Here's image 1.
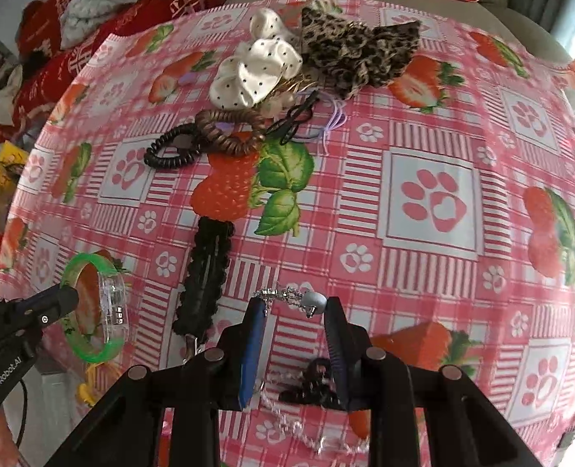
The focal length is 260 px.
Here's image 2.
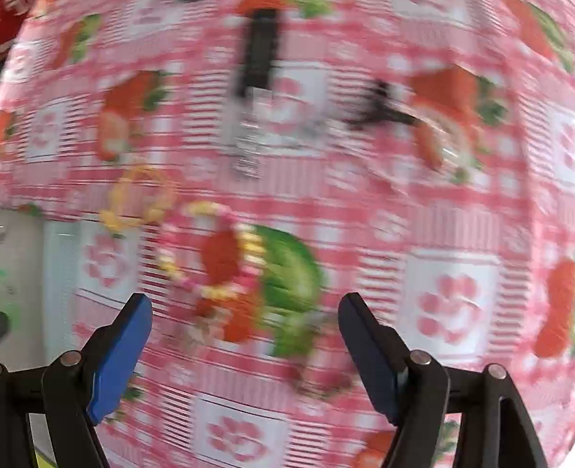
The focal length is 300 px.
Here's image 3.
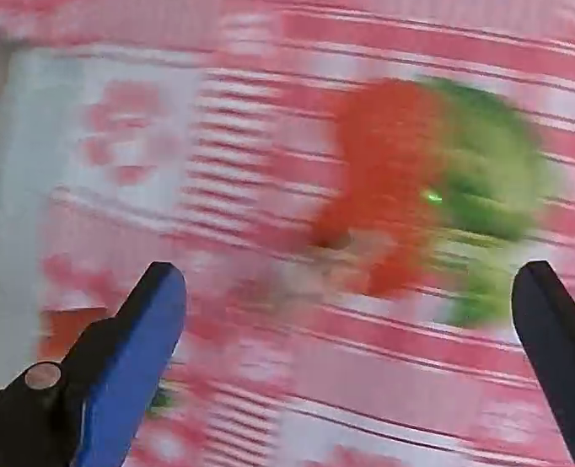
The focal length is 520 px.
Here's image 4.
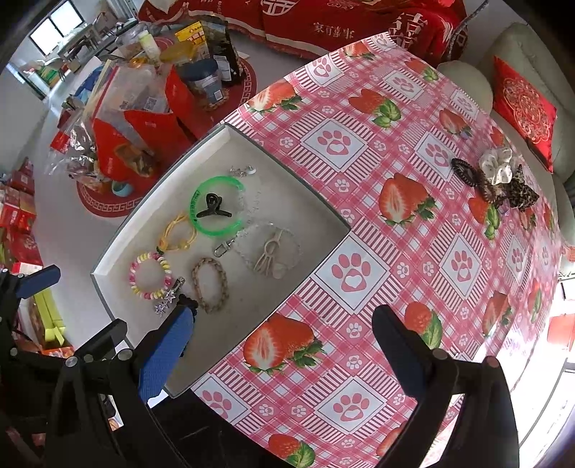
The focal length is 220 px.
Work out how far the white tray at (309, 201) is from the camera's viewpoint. 25.4cm
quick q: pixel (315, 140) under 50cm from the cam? yep
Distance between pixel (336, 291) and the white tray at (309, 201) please 10.9cm
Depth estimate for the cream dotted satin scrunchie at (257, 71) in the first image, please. 16.9cm
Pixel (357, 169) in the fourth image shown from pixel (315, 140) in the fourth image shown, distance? 7.1cm
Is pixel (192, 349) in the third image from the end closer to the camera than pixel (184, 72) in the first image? yep
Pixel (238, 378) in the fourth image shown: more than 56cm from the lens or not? nope
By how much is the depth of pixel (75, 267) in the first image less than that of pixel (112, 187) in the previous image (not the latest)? 7.0cm
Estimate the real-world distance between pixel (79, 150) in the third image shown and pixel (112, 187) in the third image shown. 2.6cm
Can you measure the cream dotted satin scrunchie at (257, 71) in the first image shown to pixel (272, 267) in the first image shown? 14.7cm
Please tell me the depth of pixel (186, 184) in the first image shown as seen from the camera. 18.7cm
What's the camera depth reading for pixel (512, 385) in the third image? 16.8cm
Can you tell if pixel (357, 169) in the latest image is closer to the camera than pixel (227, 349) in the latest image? nope
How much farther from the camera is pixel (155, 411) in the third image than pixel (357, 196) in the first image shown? 6.0cm
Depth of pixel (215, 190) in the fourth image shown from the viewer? 26.8cm
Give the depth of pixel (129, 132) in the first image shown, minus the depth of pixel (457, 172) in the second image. 5.6cm
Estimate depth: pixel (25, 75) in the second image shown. 24.3cm
